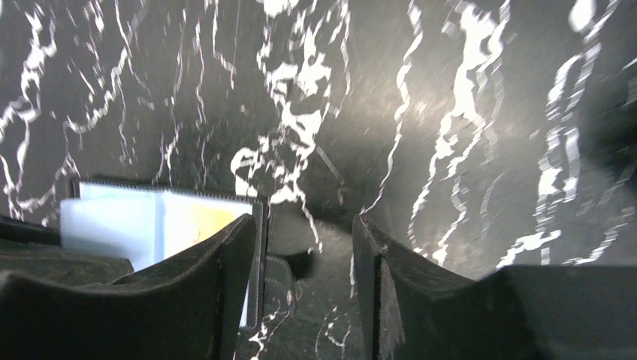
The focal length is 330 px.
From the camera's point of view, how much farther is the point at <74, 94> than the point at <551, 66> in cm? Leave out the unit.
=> 6.0
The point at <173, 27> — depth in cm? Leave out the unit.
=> 22.7
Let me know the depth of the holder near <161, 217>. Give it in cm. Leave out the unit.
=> 23.7
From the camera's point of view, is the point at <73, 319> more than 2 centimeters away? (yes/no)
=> Yes.
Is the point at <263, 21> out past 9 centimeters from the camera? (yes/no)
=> Yes.
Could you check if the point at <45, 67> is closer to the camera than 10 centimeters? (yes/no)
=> No.
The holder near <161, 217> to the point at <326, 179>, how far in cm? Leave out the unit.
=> 12.4
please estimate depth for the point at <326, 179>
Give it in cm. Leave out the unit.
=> 22.2
